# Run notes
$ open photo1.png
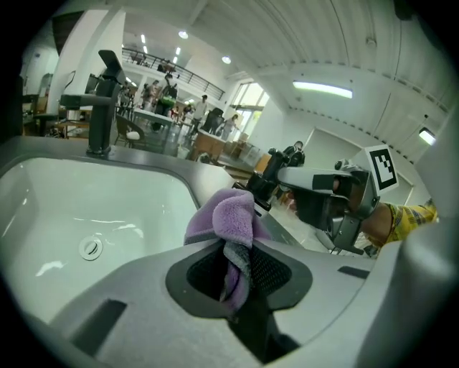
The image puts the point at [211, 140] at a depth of 226 cm.
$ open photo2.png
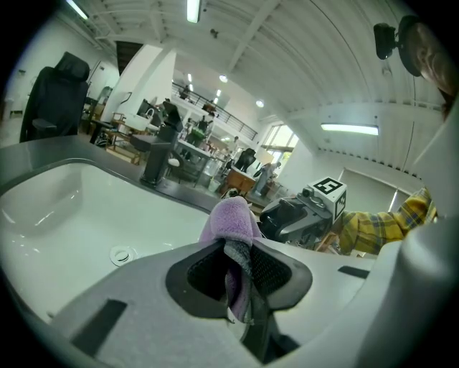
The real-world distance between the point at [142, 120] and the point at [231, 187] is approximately 224 cm.
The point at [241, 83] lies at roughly 205 cm from the camera.
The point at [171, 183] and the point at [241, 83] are 298 cm apart.
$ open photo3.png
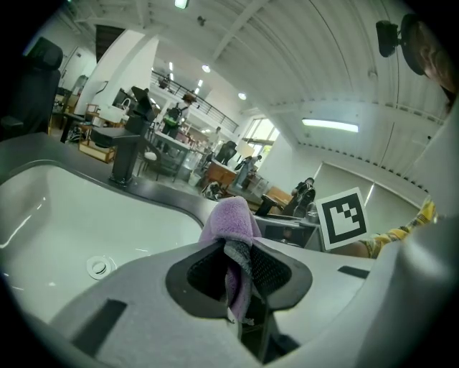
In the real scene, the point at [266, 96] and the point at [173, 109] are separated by 231 cm, point to point.
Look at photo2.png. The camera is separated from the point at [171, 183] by 31 cm.
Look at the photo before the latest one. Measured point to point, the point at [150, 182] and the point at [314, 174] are 447 cm apart.
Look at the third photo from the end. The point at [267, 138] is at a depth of 401 cm.
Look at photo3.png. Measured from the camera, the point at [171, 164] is 217 cm away.
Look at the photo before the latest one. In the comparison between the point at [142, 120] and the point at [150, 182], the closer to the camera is the point at [150, 182].
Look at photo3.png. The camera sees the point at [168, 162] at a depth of 211 cm.
